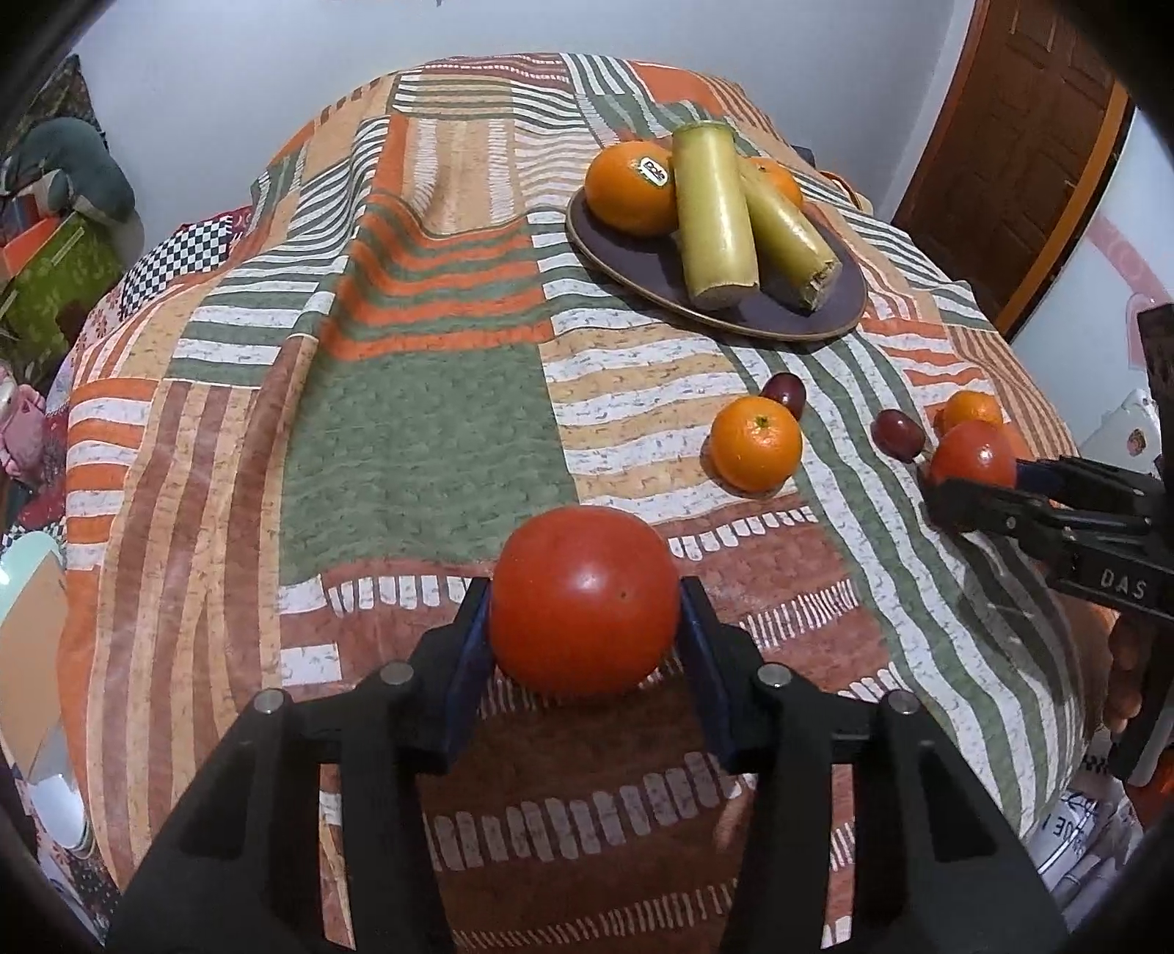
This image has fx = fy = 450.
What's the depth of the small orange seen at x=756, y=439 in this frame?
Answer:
5.6 inches
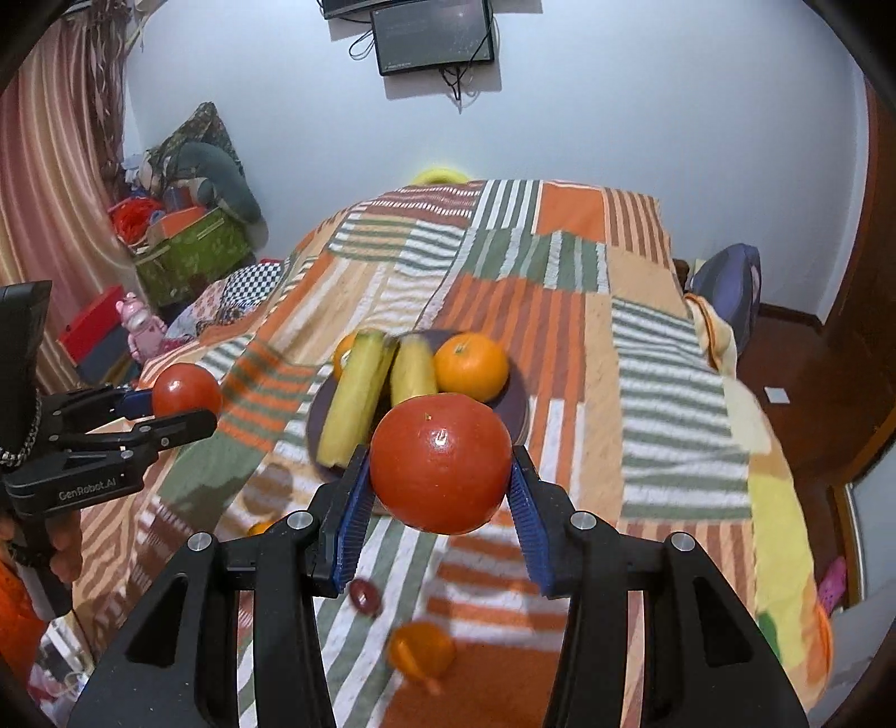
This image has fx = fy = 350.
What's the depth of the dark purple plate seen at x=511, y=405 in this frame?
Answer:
10.9 inches
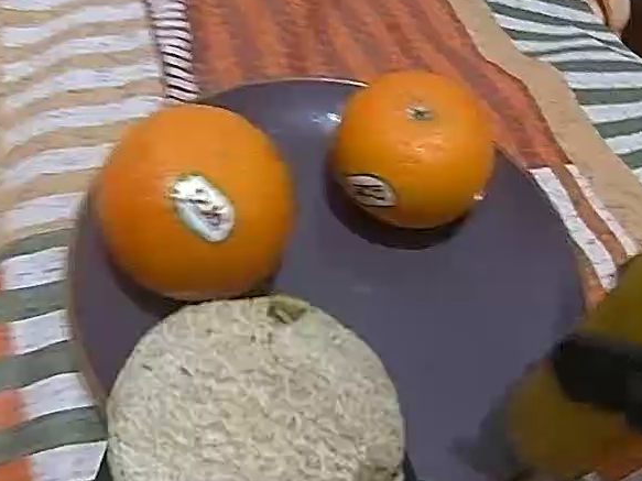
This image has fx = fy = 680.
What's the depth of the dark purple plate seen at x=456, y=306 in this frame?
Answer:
9.8 inches
